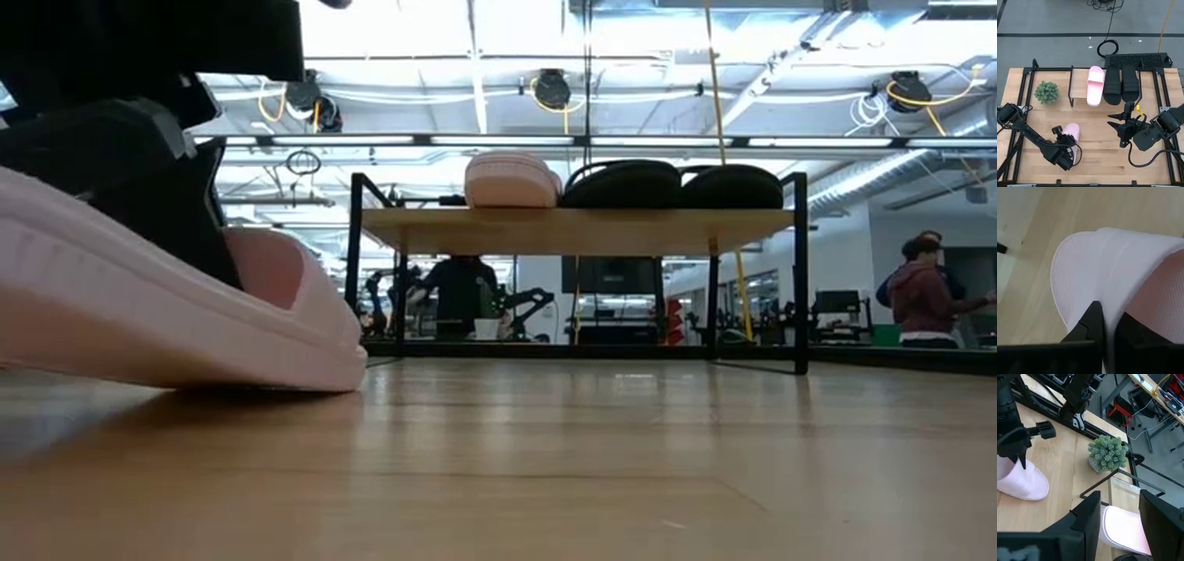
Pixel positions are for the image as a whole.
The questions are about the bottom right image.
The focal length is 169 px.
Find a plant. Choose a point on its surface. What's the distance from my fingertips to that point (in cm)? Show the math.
Where the fingertips would meet: pixel (1118, 496), depth: about 10.9 cm
Plant: pixel (1107, 452), depth: about 55.1 cm
Ahead = object depth - fingertip depth = 55.1 - 10.9 = 44.2 cm
Right of the fingertips: about 0.5 cm
Down from the fingertips: about -7.1 cm
Straight-line distance = sqrt(ahead^2 + right^2 + down^2) = sqrt(44.2^2 + 0.5^2 + (-7.1)^2) = 44.8 cm
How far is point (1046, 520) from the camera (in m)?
0.428
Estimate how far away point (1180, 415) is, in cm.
267.1
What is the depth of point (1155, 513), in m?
0.078
